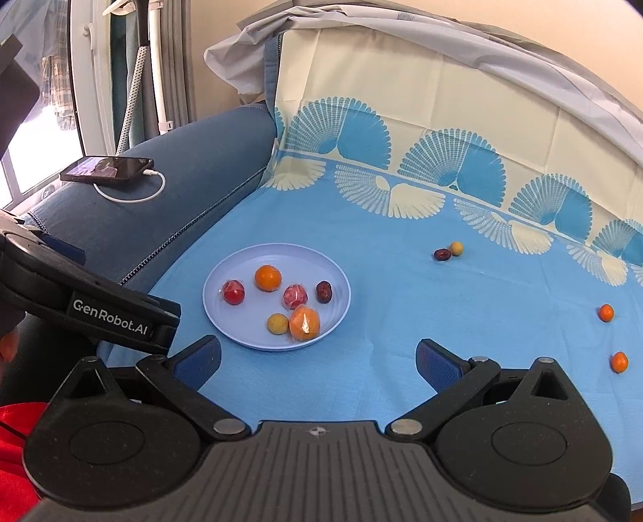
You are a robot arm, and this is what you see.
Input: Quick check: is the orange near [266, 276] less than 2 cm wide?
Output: no
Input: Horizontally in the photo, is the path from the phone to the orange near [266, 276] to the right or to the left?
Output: right
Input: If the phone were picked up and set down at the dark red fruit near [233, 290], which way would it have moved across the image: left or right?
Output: right
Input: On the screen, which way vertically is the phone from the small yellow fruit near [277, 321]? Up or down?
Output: up
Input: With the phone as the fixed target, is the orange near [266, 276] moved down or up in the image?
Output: up
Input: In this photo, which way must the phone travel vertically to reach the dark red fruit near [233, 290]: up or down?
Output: down
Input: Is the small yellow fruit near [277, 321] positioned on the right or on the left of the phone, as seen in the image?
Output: right
